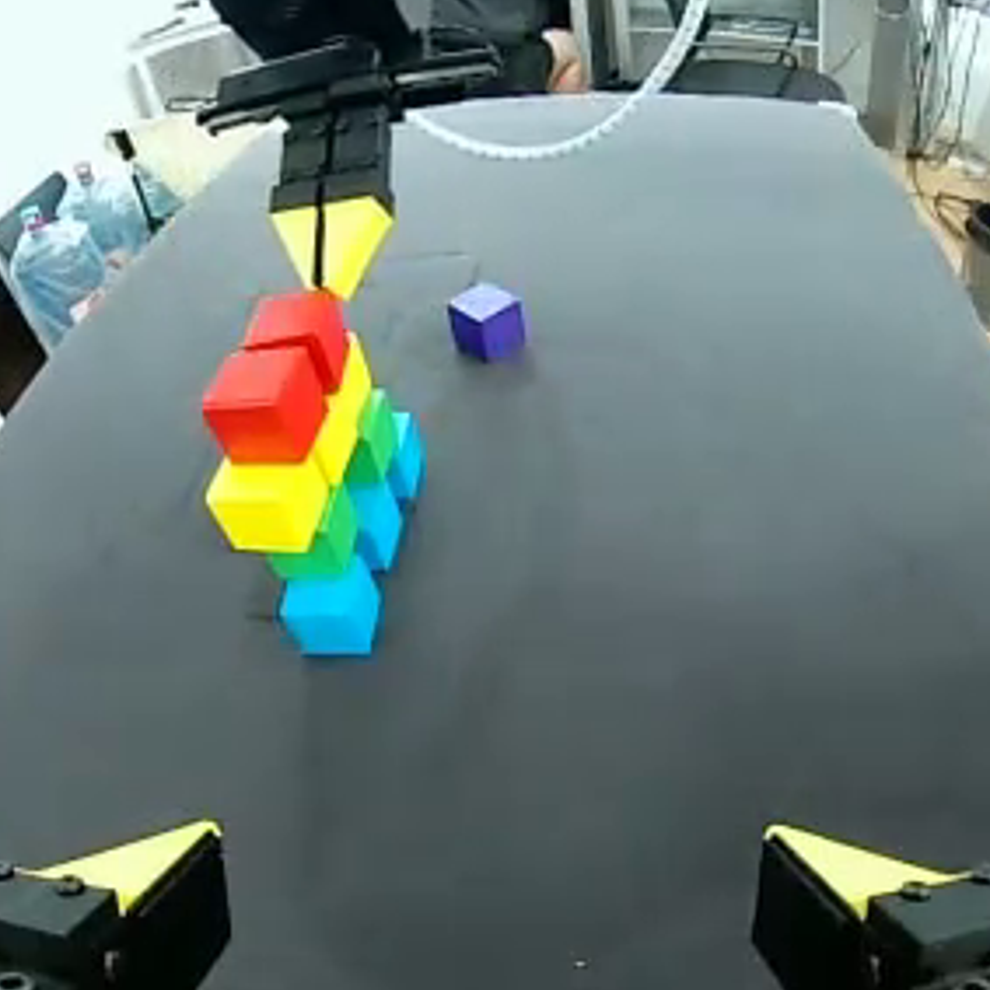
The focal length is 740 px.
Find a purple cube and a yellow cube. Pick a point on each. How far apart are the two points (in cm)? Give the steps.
Purple cube: pixel (491, 316), depth ≈ 38.7 cm
Yellow cube: pixel (271, 508), depth ≈ 24.4 cm
Gap in the image plane ≈ 14.0 cm
Depth gap = 38.7 - 24.4 = 14.3 cm
Total distance = √(gap in the image plane² + depth gap²) = √(14.0² + 14.3²) = 20.0 cm
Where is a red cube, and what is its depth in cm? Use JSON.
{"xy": [264, 397], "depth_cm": 22.7}
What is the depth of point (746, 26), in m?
1.78
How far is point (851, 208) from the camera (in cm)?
48.7
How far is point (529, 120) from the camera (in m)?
0.65
